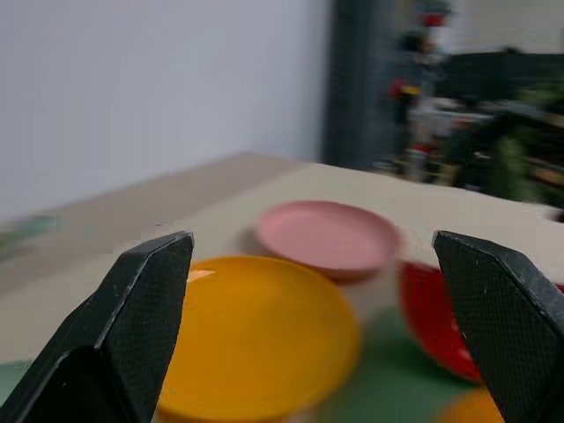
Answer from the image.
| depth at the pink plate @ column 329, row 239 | 469 mm |
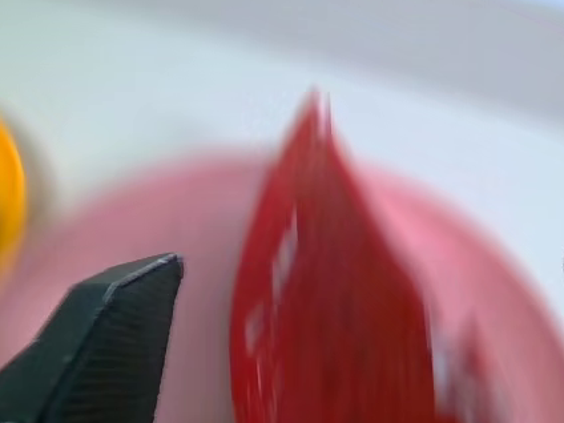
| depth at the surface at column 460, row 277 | 198 mm |
